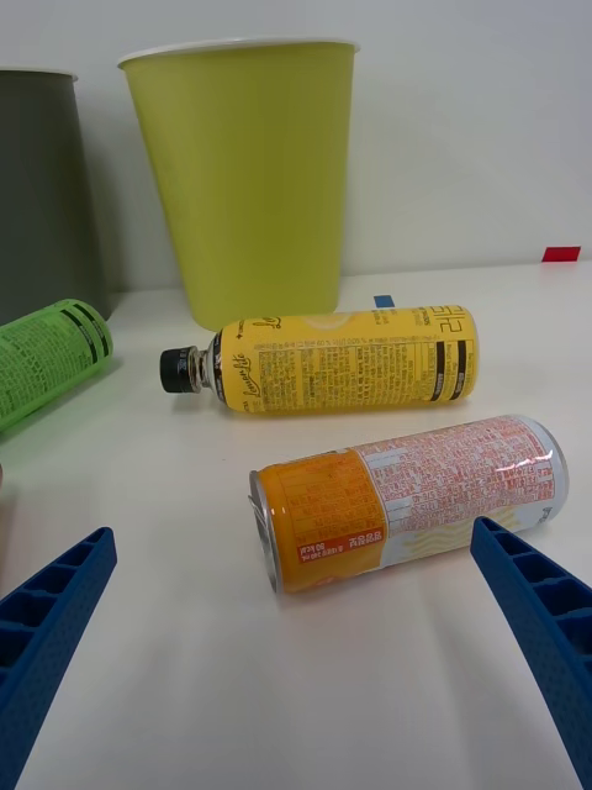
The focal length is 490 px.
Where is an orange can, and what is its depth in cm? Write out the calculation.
Pixel: (408, 500)
Endpoints: (397, 439), (426, 557)
Size in pixels = √((426 - 397)² + (557 - 439)²) = 122 px
True size ≈ 5.2 cm
Distance = focal length · true size / size in pixels = 490 · 5.2 / 122 = 20.9 cm
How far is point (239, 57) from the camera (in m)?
0.335
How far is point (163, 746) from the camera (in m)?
0.163
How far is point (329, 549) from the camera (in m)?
0.185
